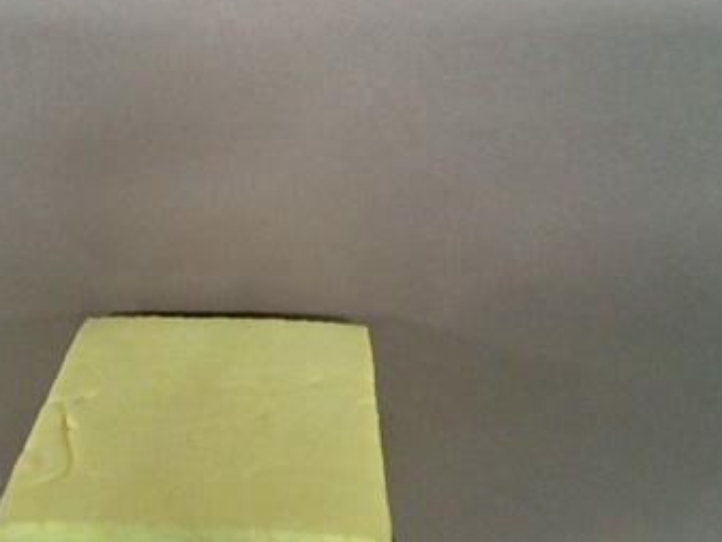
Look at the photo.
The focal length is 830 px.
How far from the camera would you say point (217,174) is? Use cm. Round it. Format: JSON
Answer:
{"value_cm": 16}
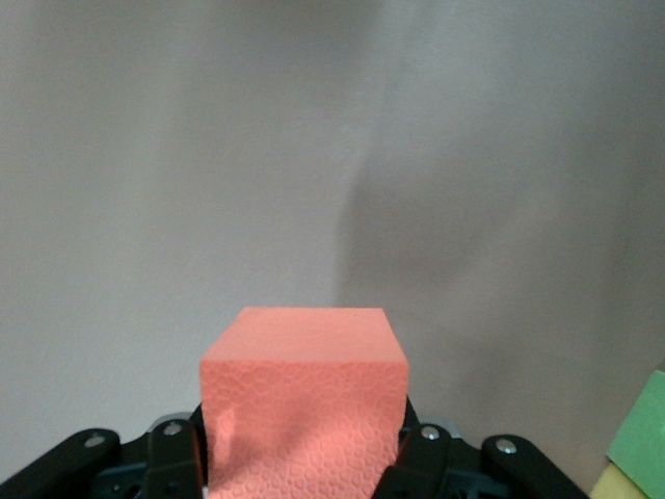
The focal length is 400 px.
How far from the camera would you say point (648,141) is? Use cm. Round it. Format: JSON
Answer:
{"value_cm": 22}
